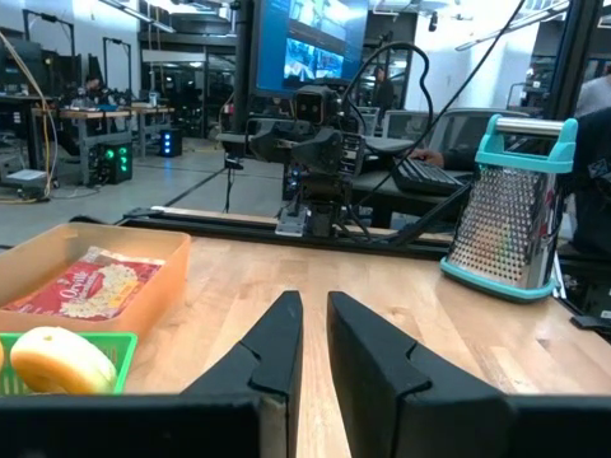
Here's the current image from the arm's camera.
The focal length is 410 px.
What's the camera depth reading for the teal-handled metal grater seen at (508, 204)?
61 centimeters
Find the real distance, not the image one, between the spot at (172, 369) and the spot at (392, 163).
106 centimeters
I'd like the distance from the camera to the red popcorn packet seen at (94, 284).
45 centimeters
